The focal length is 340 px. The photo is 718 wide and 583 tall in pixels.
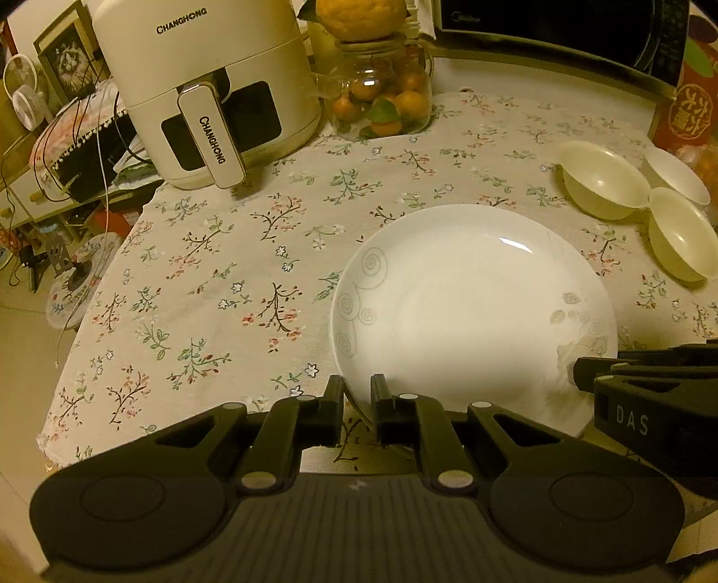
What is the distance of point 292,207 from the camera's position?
0.316 metres

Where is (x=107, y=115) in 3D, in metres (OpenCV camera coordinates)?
(-0.570, -0.432, 0.509)

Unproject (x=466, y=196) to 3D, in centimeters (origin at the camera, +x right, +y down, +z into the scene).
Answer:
(10.5, -10.2, 29.5)

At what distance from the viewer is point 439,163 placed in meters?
0.328

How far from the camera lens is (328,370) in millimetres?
219

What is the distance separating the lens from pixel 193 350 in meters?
0.243

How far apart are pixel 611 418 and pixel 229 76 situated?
1.303 ft

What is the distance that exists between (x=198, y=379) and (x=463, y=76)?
0.567m

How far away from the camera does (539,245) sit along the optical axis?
19.8cm

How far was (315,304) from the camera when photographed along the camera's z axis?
25.0 cm

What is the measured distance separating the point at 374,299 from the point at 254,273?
0.126m

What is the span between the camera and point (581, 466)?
54 millimetres

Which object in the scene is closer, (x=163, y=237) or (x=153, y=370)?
(x=153, y=370)

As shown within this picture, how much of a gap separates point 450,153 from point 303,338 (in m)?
0.265

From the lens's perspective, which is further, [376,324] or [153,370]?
[153,370]

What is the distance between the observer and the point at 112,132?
544 mm

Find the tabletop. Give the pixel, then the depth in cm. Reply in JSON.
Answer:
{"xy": [225, 269], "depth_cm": 28.5}

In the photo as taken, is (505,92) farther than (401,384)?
Yes
